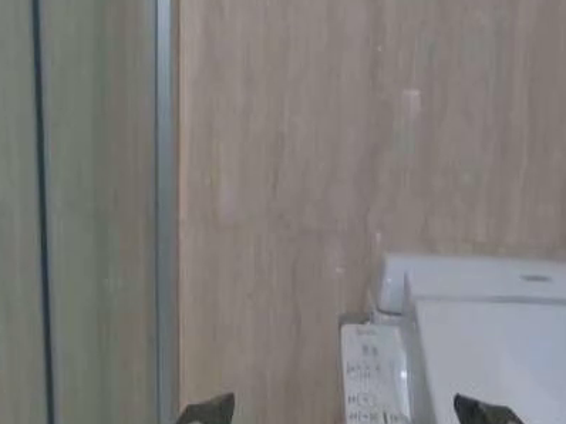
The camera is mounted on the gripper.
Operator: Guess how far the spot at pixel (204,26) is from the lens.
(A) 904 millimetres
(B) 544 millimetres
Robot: A
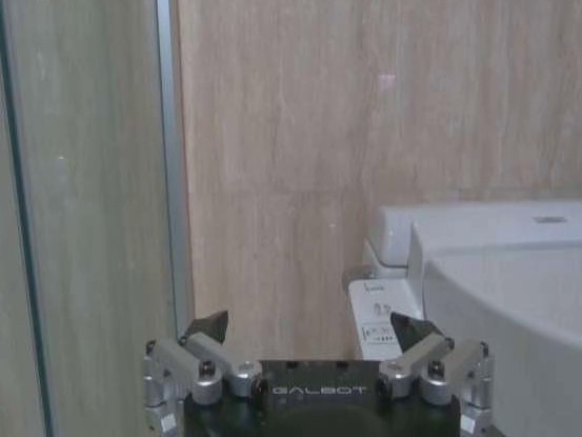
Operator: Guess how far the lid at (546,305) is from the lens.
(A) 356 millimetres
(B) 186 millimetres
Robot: A
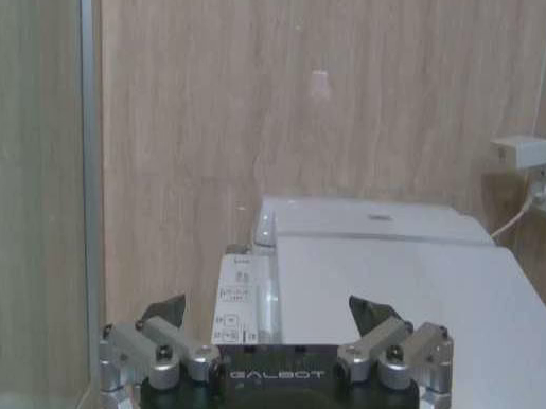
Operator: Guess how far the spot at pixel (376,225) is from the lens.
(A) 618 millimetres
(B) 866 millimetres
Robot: A
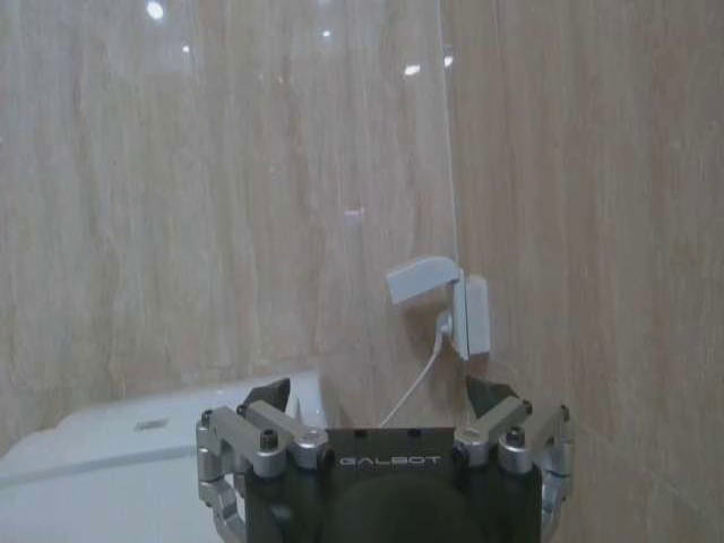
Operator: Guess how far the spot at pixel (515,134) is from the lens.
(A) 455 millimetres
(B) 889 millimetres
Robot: A
